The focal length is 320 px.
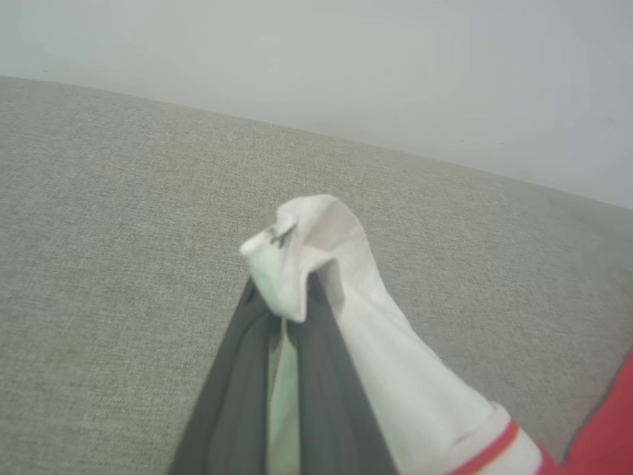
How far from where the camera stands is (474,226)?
291mm

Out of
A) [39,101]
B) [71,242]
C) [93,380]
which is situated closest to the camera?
[93,380]

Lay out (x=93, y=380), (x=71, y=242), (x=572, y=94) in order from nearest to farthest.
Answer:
1. (x=93, y=380)
2. (x=71, y=242)
3. (x=572, y=94)

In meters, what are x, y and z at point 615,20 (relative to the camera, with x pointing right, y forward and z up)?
(0.427, 0.444, 0.309)

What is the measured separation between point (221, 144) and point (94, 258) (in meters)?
0.158

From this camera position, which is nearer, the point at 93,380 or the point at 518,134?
the point at 93,380

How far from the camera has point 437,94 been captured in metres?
0.510

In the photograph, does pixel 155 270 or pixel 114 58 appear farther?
pixel 114 58

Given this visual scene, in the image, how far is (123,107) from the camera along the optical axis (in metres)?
0.297

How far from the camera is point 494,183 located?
1.226 feet

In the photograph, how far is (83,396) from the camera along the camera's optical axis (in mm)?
128

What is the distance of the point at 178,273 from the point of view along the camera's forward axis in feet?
0.590

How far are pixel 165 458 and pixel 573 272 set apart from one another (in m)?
0.324

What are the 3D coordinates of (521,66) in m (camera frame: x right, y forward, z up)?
(0.311, 0.486, 0.258)

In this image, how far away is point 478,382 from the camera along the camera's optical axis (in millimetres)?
183

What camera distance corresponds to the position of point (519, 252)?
0.281 m

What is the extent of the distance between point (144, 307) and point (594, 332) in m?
0.297

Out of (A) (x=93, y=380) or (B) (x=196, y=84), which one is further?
(B) (x=196, y=84)

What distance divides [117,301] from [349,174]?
8.59 inches

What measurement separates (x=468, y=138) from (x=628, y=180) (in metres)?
0.375

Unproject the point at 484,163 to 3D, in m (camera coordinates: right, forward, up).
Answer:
(0.309, 0.605, 0.137)

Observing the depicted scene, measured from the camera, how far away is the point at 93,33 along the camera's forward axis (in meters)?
0.421

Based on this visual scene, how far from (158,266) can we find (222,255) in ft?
0.120
